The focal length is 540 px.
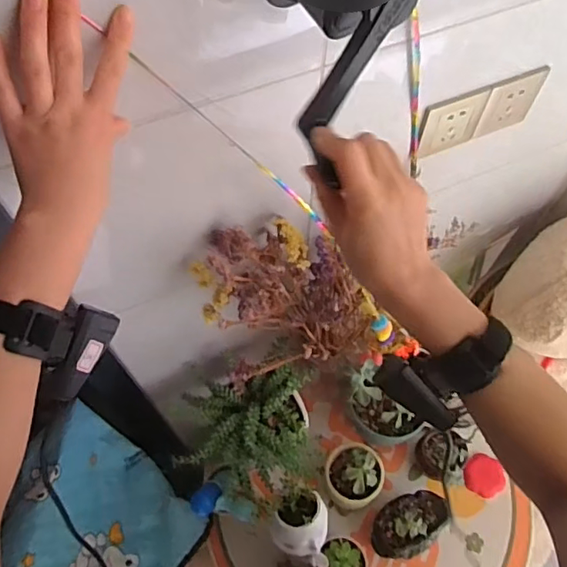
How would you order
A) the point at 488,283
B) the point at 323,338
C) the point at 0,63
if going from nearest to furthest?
the point at 0,63 < the point at 323,338 < the point at 488,283

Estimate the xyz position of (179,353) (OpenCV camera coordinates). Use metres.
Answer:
(-0.180, 0.120, 0.930)

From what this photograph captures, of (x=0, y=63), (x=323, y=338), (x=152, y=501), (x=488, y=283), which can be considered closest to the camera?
(x=0, y=63)

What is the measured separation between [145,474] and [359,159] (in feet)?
2.478

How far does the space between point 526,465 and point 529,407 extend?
0.143 feet

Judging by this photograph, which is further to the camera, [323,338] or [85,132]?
[323,338]

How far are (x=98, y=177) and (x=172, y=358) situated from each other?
22.64 inches

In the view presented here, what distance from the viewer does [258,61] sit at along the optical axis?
887 millimetres

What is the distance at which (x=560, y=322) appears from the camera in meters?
0.868

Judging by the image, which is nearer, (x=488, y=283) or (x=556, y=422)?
(x=556, y=422)

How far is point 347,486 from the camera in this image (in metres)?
0.874

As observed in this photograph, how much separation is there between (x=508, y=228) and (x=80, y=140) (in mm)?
955

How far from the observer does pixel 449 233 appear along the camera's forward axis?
0.722 metres

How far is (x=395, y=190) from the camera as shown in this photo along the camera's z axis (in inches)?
14.96

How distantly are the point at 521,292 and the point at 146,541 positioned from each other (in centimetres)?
75.9

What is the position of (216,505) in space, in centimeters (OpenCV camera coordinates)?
(-10.7, 35.4, 85.9)

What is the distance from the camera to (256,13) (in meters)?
0.846

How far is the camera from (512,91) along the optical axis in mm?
649

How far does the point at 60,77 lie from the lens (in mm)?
365

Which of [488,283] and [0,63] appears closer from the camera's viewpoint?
[0,63]

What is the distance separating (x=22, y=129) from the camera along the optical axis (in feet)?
1.226

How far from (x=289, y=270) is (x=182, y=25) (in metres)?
0.449

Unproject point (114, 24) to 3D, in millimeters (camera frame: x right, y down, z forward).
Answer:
(-118, -181, 377)
